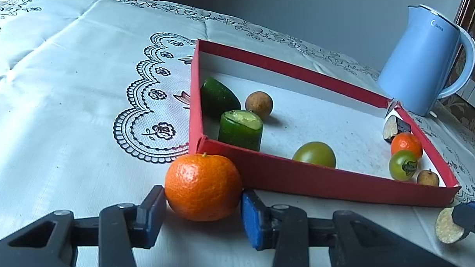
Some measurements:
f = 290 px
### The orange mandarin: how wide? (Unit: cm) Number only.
4.0

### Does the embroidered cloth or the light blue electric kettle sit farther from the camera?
light blue electric kettle

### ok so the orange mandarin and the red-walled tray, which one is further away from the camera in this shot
red-walled tray

